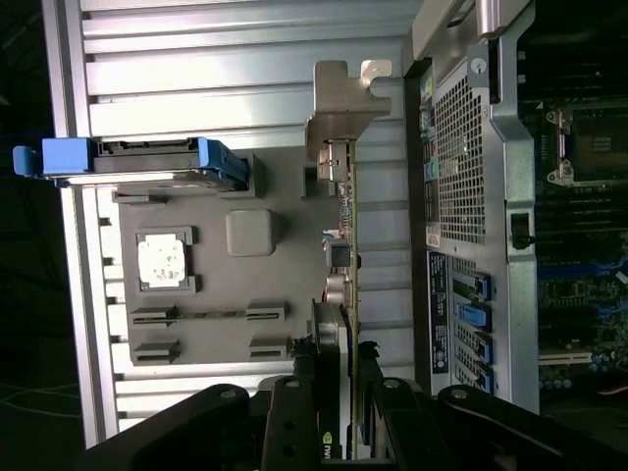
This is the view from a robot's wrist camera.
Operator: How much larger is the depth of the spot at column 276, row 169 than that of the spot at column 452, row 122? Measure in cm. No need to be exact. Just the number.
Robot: 9
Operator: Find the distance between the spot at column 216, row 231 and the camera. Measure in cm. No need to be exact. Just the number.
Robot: 38
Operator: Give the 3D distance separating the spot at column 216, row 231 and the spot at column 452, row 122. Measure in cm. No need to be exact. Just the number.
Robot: 23
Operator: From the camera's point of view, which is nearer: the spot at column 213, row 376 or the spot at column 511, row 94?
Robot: spot at column 511, row 94
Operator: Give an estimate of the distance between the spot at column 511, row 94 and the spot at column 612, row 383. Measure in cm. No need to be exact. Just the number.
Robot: 30
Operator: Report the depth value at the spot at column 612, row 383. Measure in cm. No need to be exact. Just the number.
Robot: 36
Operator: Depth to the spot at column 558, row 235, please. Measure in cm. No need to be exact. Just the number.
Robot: 36
